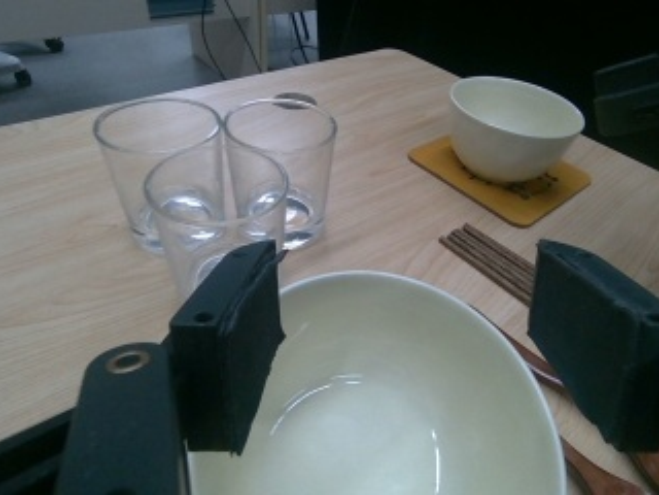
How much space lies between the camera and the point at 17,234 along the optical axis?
1.052ft

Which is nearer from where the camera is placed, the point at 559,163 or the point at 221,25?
the point at 559,163

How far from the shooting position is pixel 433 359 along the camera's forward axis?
189 millimetres

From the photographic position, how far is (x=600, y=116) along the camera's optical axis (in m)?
0.255

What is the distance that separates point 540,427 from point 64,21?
1537 millimetres

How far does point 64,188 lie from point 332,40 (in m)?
1.326

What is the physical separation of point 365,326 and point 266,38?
1.673 metres

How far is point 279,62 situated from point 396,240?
1.732 m

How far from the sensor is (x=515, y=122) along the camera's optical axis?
441 millimetres

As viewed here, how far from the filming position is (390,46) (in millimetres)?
1481

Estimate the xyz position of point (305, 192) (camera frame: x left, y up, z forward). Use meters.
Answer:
(0.015, 0.036, 0.300)

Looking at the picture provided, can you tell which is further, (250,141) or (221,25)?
(221,25)

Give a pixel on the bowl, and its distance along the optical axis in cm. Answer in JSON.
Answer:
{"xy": [386, 413], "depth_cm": 19.4}

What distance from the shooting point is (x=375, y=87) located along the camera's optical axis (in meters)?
0.557

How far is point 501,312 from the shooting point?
29.6 centimetres

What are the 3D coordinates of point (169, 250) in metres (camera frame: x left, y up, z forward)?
(0.083, -0.002, 0.241)

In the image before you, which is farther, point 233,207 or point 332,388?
point 233,207

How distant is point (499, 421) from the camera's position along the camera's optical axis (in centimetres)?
16.8
